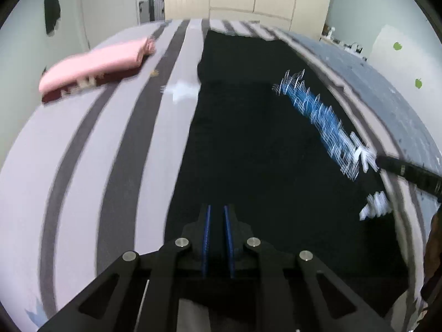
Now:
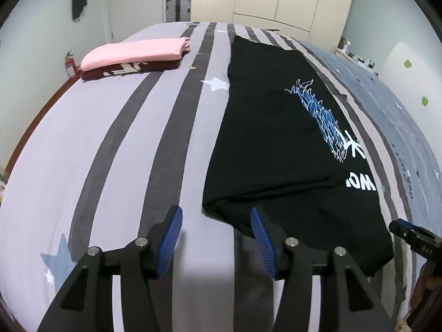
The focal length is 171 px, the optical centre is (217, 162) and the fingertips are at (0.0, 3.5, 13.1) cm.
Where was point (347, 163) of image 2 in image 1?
[359, 182]
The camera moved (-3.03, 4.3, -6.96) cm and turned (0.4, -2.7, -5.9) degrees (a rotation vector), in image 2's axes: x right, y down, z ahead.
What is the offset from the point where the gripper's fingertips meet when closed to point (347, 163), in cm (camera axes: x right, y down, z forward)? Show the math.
Same point in image 1: (359, 182)
Lens distortion: too large to triangulate
Estimated depth ≈ 21.7 cm
Right of the camera ≈ 21.3 cm
Down from the camera ≈ 0.2 cm
Offset = (right, down, depth) - fingertips = (21.3, 0.2, 21.7) - (0.0, 3.5, 13.1) = (21.3, -3.3, 8.6) cm
Is that point where the fingertips would close? no
